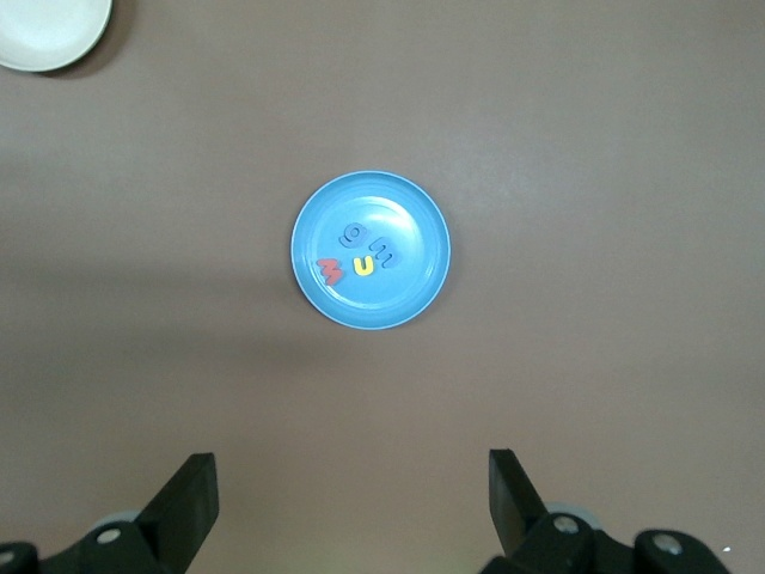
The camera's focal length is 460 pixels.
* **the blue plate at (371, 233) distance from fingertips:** 44.6 cm
